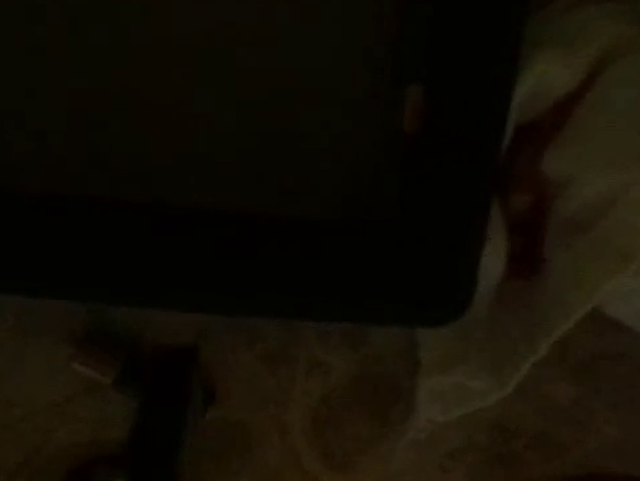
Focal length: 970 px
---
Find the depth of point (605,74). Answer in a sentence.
Its depth is about 26.2 cm.
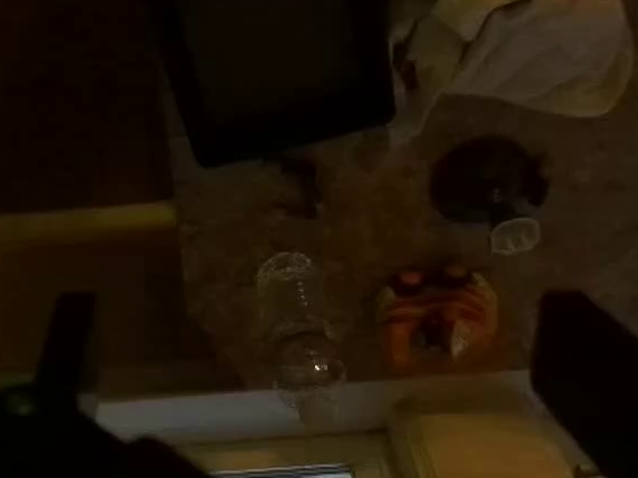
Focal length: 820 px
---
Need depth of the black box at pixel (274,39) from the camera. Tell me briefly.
68.1 cm, roughly.
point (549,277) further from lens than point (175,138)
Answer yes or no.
Yes.
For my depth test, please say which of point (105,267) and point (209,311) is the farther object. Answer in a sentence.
Point (105,267) is the farther one.
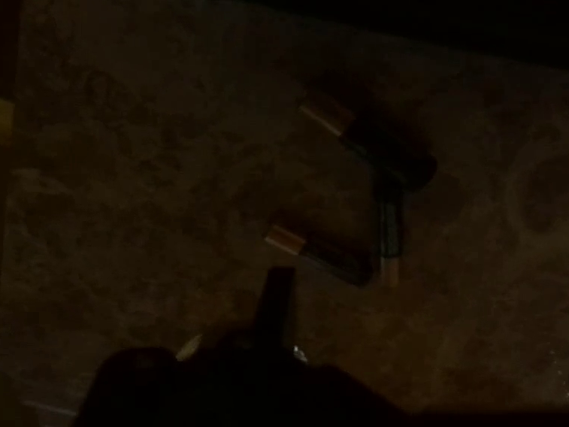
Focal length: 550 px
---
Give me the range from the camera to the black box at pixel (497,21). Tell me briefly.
Roughly 11.0 cm.
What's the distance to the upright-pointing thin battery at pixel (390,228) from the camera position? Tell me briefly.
18.9 cm from the camera.
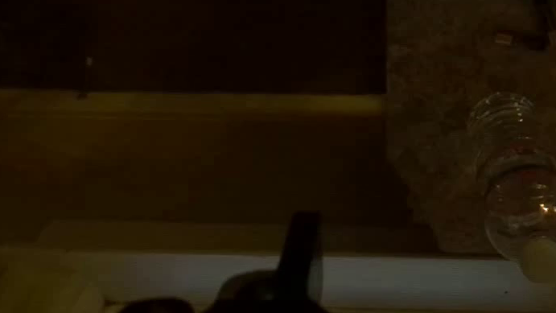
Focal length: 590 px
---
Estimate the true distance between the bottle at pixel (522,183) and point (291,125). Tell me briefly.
70.1 cm
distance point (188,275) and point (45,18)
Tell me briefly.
66.2 cm
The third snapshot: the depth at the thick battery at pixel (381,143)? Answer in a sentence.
The camera is 16.8 cm from the thick battery at pixel (381,143).
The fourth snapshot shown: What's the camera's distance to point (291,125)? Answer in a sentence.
Point (291,125) sits about 106.6 cm away.
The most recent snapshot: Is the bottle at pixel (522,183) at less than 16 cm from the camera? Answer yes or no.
No.
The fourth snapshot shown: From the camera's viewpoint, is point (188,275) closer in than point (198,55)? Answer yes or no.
Yes.
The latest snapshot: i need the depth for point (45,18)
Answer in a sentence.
That's 116.9 cm.
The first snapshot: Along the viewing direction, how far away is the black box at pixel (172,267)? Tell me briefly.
Depth: 27.1 cm.
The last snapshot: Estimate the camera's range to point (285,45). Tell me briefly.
Approximately 109.5 cm.
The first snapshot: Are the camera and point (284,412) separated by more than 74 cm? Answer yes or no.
No.
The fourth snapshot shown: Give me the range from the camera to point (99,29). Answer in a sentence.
I'd say 115.8 cm.
